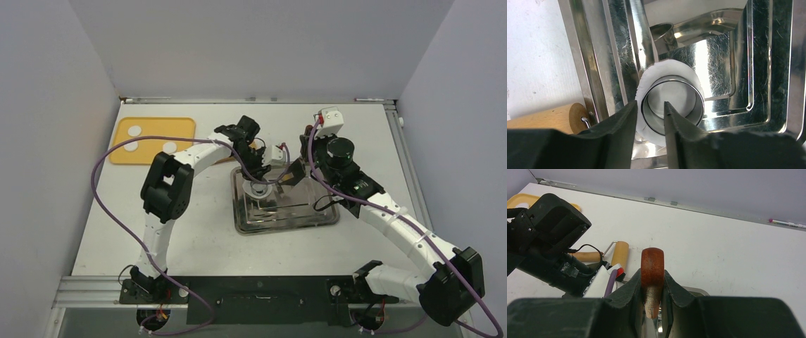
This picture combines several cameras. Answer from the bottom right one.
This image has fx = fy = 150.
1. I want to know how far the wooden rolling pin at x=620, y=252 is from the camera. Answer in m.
Roughly 0.431 meters.
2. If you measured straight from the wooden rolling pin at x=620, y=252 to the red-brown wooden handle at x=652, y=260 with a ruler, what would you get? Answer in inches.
Close to 13.4 inches.
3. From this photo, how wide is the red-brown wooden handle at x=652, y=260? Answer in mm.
Probably around 16 millimeters.
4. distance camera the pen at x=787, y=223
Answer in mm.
Close to 516 millimeters.
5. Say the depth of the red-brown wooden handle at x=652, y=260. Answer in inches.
Roughly 4.1 inches.
